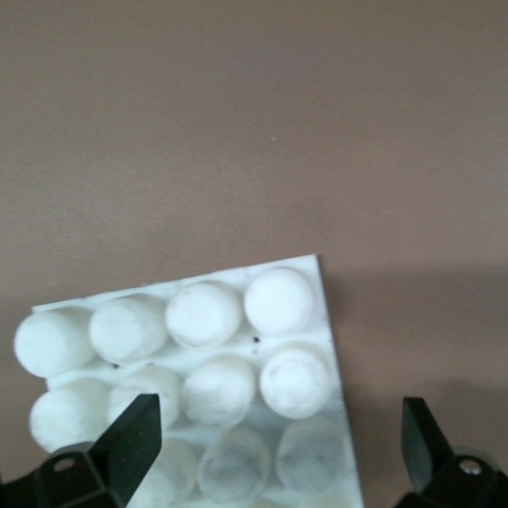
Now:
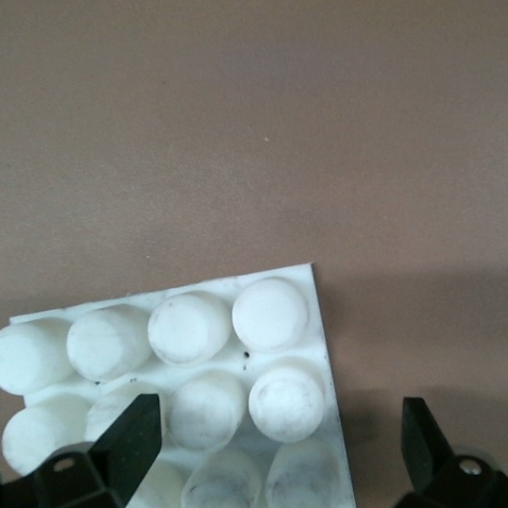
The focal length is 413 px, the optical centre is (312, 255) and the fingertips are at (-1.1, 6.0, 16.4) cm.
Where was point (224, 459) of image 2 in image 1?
[237, 435]
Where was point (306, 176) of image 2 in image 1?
[311, 173]
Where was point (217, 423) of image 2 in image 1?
[231, 402]
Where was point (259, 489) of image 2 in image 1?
[270, 462]
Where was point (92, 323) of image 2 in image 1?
[114, 310]
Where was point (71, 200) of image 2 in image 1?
[89, 196]
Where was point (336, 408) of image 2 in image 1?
[340, 388]
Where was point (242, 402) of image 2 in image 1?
[253, 383]
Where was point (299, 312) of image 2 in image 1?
[306, 299]
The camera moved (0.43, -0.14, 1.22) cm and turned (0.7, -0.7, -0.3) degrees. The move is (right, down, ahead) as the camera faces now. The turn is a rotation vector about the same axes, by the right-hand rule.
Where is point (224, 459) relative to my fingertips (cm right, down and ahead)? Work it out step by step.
Same point in image 1: (237, 435)
Lens distortion: small
With the camera's turn undone = (237, 435) rotated by (-0.7, 0.7, 0.3) degrees = (241, 440)
Parallax in y = 440 − 459 = -19 px
Pixels from centre = 440 − 255 = 185 px
Depth = (focal length × move down − pixels from centre × move ahead) / parallax = (413 × (-0.14) − 185 × 1.22) / (-19) = (-57.82 − 225.7) / (-19) = -283.52 / (-19) = 14.9 cm
Right of the camera = (x − centre x) × depth / focal length = (224 − 312) × 14.9 / 413 = -3.2 cm
Down from the camera = (y − centre y) × depth / focal length = (459 − 255) × 14.9 / 413 = 7.4 cm
Offset = (right, down, depth) − fingertips = (-3.2, 7.4, 14.9) − (-1.1, 6.0, 16.4) = (-2.1, 1.4, -1.5) cm
Between the fingers? maybe
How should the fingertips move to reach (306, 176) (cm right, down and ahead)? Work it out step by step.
Same point in image 1: (311, 173)
Lens distortion: small
With the camera's turn undone = (311, 173) rotated by (-0.7, 0.7, 0.3) degrees = (316, 178)
Parallax in x = 316 − 306 = 10 px
Pixels from centre = 316 − 312 = 4 px
Depth = (focal length × move right − pixels from centre × move ahead) / parallax = (413 × 0.43 − 4 × 1.22) / 10 = (177.59 − 4.88) / 10 = 172.71 / 10 = 17.3 cm
Right of the camera = (x − centre x) × depth / focal length = (306 − 312) × 17.3 / 413 = -0.3 cm
Down from the camera = (y − centre y) × depth / focal length = (176 − 255) × 17.3 / 413 = -3.3 cm
Offset = (right, down, depth) − fingertips = (-0.3, -3.3, 17.3) − (-1.1, 6.0, 16.4) = (0.8, -9.3, 0.9) cm
Between the fingers? no
